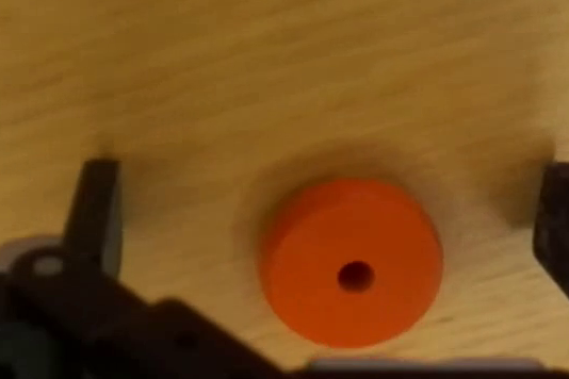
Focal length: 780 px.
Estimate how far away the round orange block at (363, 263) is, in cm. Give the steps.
Real span ≈ 3.7 cm
Opposite edges: (260, 263), (442, 263)
Span in pixels = 442 − 260 = 182 px
Distance from the camera = focal length × real span / span in pixels = 780 × 3.7 / 182 = 15.9 cm
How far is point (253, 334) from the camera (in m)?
0.175
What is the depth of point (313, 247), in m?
0.158
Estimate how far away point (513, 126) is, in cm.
16.0
